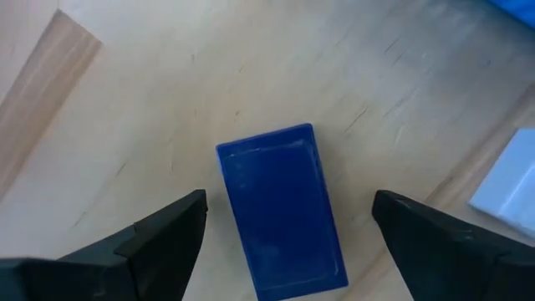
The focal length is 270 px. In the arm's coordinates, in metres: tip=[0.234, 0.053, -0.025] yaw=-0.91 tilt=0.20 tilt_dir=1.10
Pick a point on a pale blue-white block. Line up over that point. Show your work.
Pale blue-white block: at (510, 180)
Spot straight below the gripper: (295, 200)
Gap right in the image ≈ 0.073 m
Gap up in the image ≈ 0.012 m
Image right, in the arm's axes = (cos(yaw), sin(yaw)) = (cos(-0.91), sin(-0.91)) = (0.614, -0.790)
Image up, in the arm's axes = (-sin(yaw), cos(yaw)) = (0.790, 0.614)
Move = gap right × image right + gap up × image up = 0.073 × (0.614, -0.790) + 0.012 × (0.790, 0.614) = (0.054, -0.050) m
New position = tip + move = (0.234, 0.053) + (0.054, -0.050) = (0.288, 0.003) m
Length of the move = √(0.054² + (-0.050)²) = 0.074 m
Lined up already (within 0.02 m)? 0.074 ≥ 0.02, so no
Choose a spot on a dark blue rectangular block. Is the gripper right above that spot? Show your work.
Dark blue rectangular block: at (282, 209)
Spot straight below the gripper: (295, 200)
Gap right in the image ≈ -0.004 m
Gap up in the image ≈ 0.003 m
Image right, in the arm's axes = (cos(yaw), sin(yaw)) = (cos(-0.91), sin(-0.91)) = (0.614, -0.790)
Image up, in the arm's axes = (-sin(yaw), cos(yaw)) = (0.790, 0.614)
Move = gap right × image right + gap up × image up = -0.004 × (0.614, -0.790) + 0.003 × (0.790, 0.614) = (0.000, 0.005) m
New position = tip + move = (0.234, 0.053) + (0.000, 0.005) = (0.234, 0.058) m
Length of the move = √(0.000² + 0.005²) = 0.005 m
Lined up (within 0.02 m)? 0.005 < 0.02, so yes
